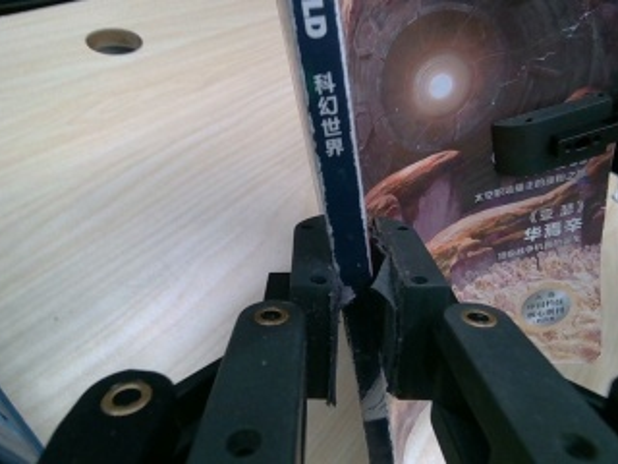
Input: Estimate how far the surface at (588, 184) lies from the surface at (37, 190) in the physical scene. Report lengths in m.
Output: 0.315
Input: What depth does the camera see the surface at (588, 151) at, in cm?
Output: 15.8
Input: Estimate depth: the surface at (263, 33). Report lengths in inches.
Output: 18.1
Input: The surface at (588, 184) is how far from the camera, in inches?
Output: 7.2
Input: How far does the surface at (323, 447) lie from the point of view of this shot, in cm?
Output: 20.8
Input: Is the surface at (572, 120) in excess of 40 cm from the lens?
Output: no
